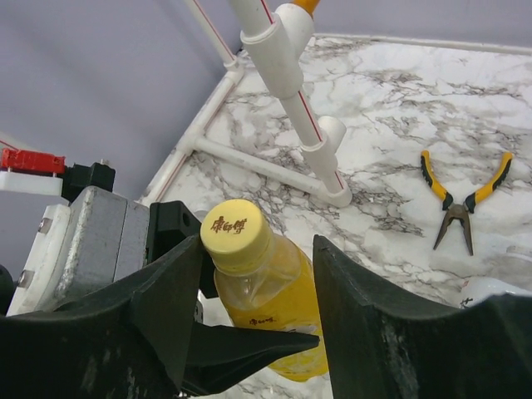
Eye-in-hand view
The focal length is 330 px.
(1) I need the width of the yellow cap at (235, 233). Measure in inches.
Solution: 1.1
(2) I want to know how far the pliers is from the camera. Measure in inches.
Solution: 16.9
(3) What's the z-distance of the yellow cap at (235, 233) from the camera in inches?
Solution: 5.4
